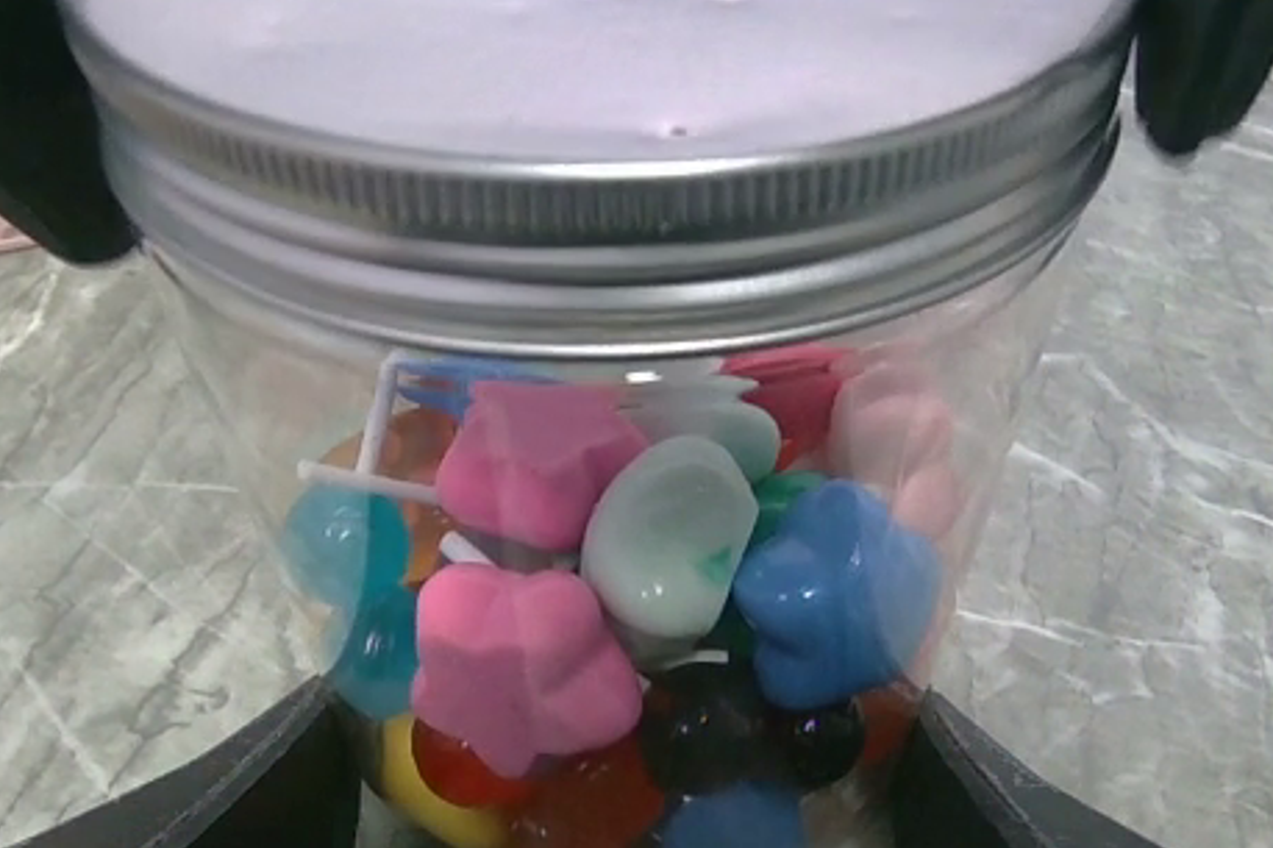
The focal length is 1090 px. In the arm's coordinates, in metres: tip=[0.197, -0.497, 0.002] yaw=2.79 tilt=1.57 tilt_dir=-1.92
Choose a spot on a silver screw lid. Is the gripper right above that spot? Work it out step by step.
Silver screw lid: at (535, 134)
Going straight down, the gripper lands at: (639, 717)
Error right in the picture ~ -0.002 m
Error up in the picture ~ -0.023 m, ignoring height (the point only appears above the landing spot because of the viewpoint)
Picture right, in the arm's axes = (cos(yaw), sin(yaw)) = (cos(2.79), sin(2.79)) = (-0.939, 0.344)
Picture up, in the arm's axes = (-sin(yaw), cos(yaw)) = (-0.344, -0.939)
Move = error right * picture right + error up * picture up = -0.002 * (-0.939, 0.344) + (-0.023) * (-0.344, -0.939) = (0.010, 0.021) m
New position = tip + move = (0.197, -0.497) + (0.010, 0.021) = (0.207, -0.476) m
Distance to move = sqrt(0.010**2 + 0.021**2) = 0.023 m
Lined up (within 0.02 m)? 0.023 >= 0.02, so no
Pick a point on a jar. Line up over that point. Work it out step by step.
Jar: at (610, 254)
Going straight down, the gripper lands at: (639, 717)
Error right in the picture ~ 0.001 m
Error up in the picture ~ -0.027 m, ignoring height (the point only appears above the landing spot because of the viewpoint)
Picture right, in the arm's axes = (cos(yaw), sin(yaw)) = (cos(2.79), sin(2.79)) = (-0.939, 0.344)
Picture up, in the arm's axes = (-sin(yaw), cos(yaw)) = (-0.344, -0.939)
Move = error right * picture right + error up * picture up = 0.001 * (-0.939, 0.344) + (-0.027) * (-0.344, -0.939) = (0.008, 0.026) m
New position = tip + move = (0.197, -0.497) + (0.008, 0.026) = (0.205, -0.471) m
Distance to move = sqrt(0.008**2 + 0.026**2) = 0.027 m
Lined up to begin with (within 0.02 m)? 0.027 >= 0.02, so no
